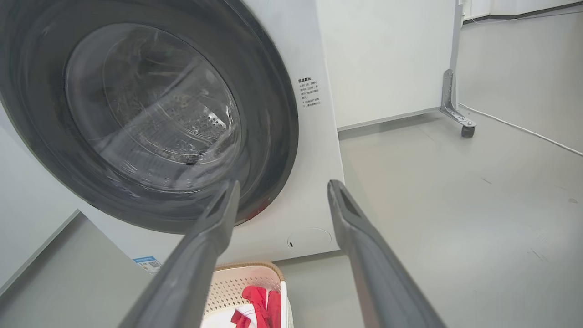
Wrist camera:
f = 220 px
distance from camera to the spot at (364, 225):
0.077 meters
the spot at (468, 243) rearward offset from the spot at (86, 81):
0.168 meters
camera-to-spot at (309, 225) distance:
0.494 meters
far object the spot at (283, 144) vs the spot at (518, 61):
The spot at (518, 61)
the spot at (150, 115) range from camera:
0.396 meters
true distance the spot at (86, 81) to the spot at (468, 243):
0.819 meters
